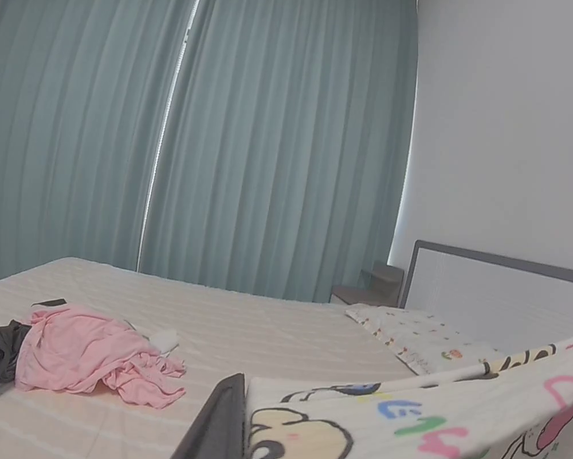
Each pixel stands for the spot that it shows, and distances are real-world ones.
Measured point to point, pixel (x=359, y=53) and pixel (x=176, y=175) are 1.5 m apart.
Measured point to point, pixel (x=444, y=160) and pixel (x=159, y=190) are 1.7 m apart.
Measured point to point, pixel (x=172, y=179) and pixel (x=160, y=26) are 1.0 m apart.
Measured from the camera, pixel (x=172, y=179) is 1.7 m away.
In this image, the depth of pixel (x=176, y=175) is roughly 1.7 m.
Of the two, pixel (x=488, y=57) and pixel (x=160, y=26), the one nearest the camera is pixel (x=488, y=57).
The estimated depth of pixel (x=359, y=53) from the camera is 1.9 m.
